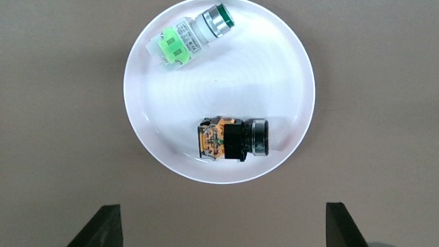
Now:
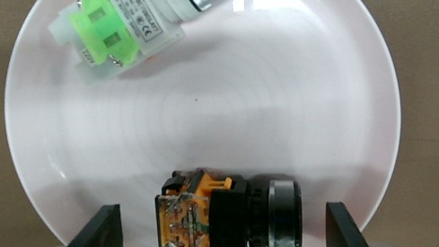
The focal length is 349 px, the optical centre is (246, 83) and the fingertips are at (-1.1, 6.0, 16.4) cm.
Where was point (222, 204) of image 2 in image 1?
[229, 130]
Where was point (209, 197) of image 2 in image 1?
[223, 126]
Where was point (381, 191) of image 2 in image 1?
[307, 123]
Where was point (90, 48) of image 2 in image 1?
[166, 56]
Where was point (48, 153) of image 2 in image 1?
[141, 108]
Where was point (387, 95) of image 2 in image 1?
[309, 77]
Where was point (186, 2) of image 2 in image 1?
[210, 33]
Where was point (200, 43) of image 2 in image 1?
[218, 52]
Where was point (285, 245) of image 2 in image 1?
[260, 149]
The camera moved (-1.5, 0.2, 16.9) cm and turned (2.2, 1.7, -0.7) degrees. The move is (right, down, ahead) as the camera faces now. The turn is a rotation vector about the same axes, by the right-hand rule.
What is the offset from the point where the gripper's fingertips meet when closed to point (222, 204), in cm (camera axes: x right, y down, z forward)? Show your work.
In image 1: (229, 130)
Lens distortion: small
With the camera's turn undone = (229, 130) rotated by (-2.2, -1.7, 0.7) degrees = (218, 144)
Shift in y = 144 − 204 = -60 px
Pixels from centre = 144 − 83 = 61 px
Depth = (focal length × move down − pixels from centre × move ahead) ÷ shift = (349 × 0.2 − 61 × 16.9) ÷ (-60) = (69.8 − 1030.9) ÷ (-60) = -961.1 ÷ (-60) = 16.0 cm
Right of the camera = (x − centre x) × depth ÷ focal length = (222 − 246) × 16.0 ÷ 349 = -1.1 cm
Down from the camera = (y − centre y) × depth ÷ focal length = (204 − 83) × 16.0 ÷ 349 = 5.5 cm
From the fingertips = (right, down, depth) − fingertips = (-1.1, 5.5, 16.0) − (-1.1, 6.0, 16.4) = (0.0, -0.5, -0.4) cm
Between the fingers? yes
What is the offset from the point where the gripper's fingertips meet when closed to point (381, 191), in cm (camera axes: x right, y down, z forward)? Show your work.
In image 1: (307, 123)
Lens distortion: small
With the camera's turn undone = (307, 123) rotated by (-2.2, -1.7, 0.7) degrees = (296, 137)
Shift in x = 296 − 381 = -85 px
Pixels from centre = 296 − 246 = 50 px
Depth = (focal length × move right − pixels from centre × move ahead) ÷ shift = (349 × (-1.5) − 50 × 16.9) ÷ (-85) = (-523.5 − 845) ÷ (-85) = -1368.5 ÷ (-85) = 16.1 cm
Right of the camera = (x − centre x) × depth ÷ focal length = (381 − 246) × 16.1 ÷ 349 = 6.2 cm
Down from the camera = (y − centre y) × depth ÷ focal length = (191 − 83) × 16.1 ÷ 349 = 5.0 cm
From the fingertips = (right, down, depth) − fingertips = (6.2, 5.0, 16.1) − (-1.1, 6.0, 16.4) = (7.3, -1.0, -0.3) cm
Between the fingers? no
